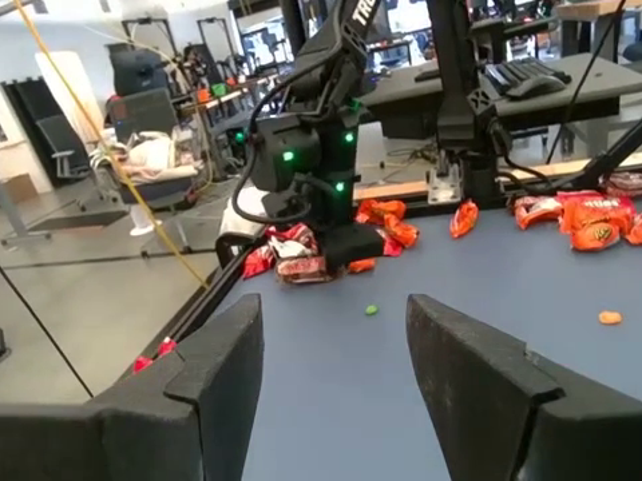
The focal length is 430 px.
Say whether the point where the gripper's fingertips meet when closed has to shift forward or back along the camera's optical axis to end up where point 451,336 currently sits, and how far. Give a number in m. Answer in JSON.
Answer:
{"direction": "back", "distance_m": 0.026}

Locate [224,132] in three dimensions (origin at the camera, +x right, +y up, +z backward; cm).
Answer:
(-111.1, 122.6, -490.2)

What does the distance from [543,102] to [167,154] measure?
2.68 m

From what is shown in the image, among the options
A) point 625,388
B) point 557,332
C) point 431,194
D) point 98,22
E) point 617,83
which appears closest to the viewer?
point 625,388

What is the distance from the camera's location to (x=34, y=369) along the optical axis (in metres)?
2.18

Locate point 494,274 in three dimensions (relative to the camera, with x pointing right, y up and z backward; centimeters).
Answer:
(20.4, -4.0, -52.1)

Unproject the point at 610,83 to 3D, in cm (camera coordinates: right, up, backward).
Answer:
(62.6, 34.1, -96.4)

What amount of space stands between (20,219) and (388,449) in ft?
17.84

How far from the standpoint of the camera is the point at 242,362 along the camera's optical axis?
7.8 cm

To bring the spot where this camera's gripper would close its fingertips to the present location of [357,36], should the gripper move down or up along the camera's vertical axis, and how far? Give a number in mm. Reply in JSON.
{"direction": "up", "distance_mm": 243}

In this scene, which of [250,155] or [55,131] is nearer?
[250,155]

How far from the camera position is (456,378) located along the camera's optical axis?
3.25 inches

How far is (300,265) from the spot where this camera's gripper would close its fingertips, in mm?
495

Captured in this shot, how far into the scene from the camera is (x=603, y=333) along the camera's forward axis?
0.40 metres

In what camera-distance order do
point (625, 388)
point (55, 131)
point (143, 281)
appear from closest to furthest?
1. point (625, 388)
2. point (143, 281)
3. point (55, 131)

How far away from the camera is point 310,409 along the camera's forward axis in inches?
15.36

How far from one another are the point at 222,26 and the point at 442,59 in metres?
5.11

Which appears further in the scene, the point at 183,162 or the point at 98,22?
the point at 98,22

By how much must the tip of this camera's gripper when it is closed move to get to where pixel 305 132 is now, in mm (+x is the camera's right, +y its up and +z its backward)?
(-22, 133, -348)

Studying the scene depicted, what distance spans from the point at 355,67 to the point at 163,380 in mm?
455

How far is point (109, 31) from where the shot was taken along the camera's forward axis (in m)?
4.49

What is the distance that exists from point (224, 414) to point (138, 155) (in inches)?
130.39

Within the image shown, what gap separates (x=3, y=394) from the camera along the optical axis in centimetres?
203.8

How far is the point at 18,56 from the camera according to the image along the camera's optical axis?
5.03 metres

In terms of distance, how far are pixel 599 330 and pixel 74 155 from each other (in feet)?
19.55

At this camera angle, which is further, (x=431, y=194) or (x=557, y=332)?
(x=431, y=194)

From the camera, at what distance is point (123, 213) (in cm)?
438.0
